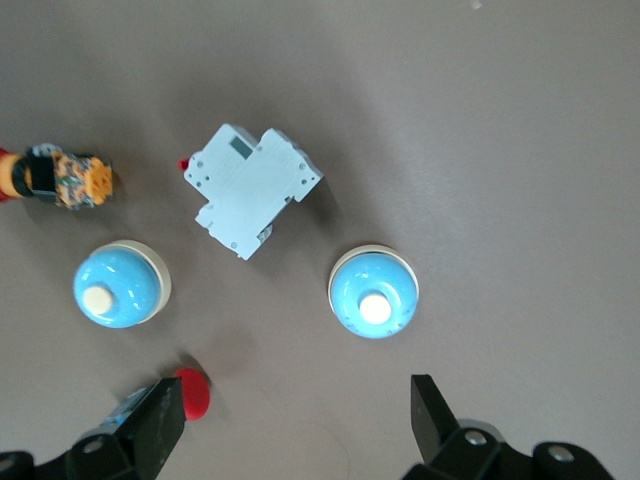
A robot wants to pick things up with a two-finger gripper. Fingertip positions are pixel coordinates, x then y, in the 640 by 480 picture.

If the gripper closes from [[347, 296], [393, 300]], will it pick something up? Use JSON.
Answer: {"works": false, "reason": "too_narrow"}

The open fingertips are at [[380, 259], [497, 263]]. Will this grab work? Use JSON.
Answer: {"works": false, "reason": "finger_hits_object"}

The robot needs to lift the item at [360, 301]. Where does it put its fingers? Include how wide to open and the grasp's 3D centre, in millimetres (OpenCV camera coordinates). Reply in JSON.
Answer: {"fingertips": [[313, 294], [429, 280]], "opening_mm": 82, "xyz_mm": [34, 32, 272]}

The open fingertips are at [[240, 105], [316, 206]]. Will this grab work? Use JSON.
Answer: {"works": true}

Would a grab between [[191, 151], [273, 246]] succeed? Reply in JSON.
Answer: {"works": true}

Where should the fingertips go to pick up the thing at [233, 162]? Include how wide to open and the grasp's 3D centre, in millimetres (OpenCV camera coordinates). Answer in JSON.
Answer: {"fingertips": [[203, 141], [306, 214]], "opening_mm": 86, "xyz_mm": [-46, -43, 265]}

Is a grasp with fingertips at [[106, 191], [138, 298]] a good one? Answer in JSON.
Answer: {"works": false, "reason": "finger_hits_object"}

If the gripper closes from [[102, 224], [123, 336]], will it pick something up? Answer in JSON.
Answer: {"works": true}

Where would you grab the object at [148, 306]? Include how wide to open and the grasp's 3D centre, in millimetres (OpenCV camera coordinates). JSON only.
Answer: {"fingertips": [[96, 233], [159, 329]], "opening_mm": 84, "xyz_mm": [-144, 30, 285]}

